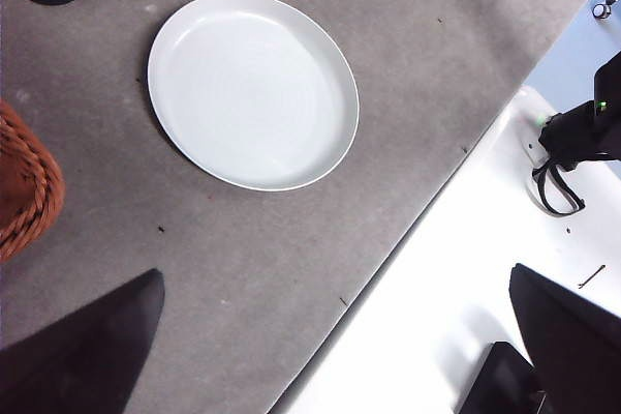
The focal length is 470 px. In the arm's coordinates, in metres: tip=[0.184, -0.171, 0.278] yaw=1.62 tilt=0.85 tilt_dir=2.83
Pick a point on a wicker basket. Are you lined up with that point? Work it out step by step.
Wicker basket: pixel (31, 175)
Going straight down, the gripper lands at: (207, 343)
Offset right in the image ≈ -0.119 m
Offset up in the image ≈ 0.085 m
Image right, in the arm's axes = (cos(yaw), sin(yaw)) = (cos(1.62), sin(1.62)) = (-0.049, 0.999)
Image up, in the arm's axes = (-sin(yaw), cos(yaw)) = (-0.999, -0.049)
Move = offset right · image right + offset up · image up = -0.119 · (-0.049, 0.999) + 0.085 · (-0.999, -0.049) = (-0.079, -0.123) m
Goal = tip + move = (0.184, -0.171) + (-0.079, -0.123) = (0.105, -0.294) m
Distance to move = √((-0.079)² + (-0.123)²) = 0.146 m
Lined up (within 0.02 m)? 0.146 ≥ 0.02, so no
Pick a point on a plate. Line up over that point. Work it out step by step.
Plate: pixel (253, 92)
Going straight down, the gripper lands at: (207, 343)
Offset right in the image ≈ 0.015 m
Offset up in the image ≈ 0.209 m
Image right, in the arm's axes = (cos(yaw), sin(yaw)) = (cos(1.62), sin(1.62)) = (-0.049, 0.999)
Image up, in the arm's axes = (-sin(yaw), cos(yaw)) = (-0.999, -0.049)
Move = offset right · image right + offset up · image up = 0.015 · (-0.049, 0.999) + 0.209 · (-0.999, -0.049) = (-0.210, 0.005) m
Goal = tip + move = (0.184, -0.171) + (-0.210, 0.005) = (-0.026, -0.166) m
Distance to move = √((-0.210)² + 0.005²) = 0.210 m
Lined up already (within 0.02 m)? 0.210 ≥ 0.02, so no
